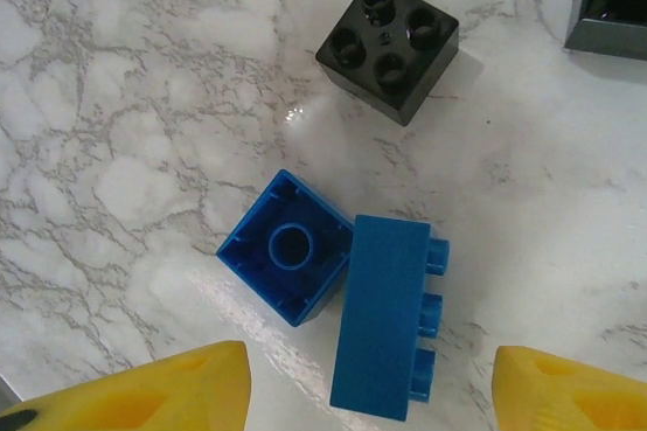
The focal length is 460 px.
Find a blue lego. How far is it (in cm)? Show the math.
Location: (383, 370)
Edge pixels: (377, 414), (404, 221)
Size in pixels = sqrt((404 - 377)**2 + (414 - 221)**2) = 195 px
Real size ~ 4.6 cm
Depth = focal length * real size / size in pixels = 460 * 4.6 / 195 = 10.9 cm
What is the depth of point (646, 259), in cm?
13.1
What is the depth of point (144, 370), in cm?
7.6
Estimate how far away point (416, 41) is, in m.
0.13
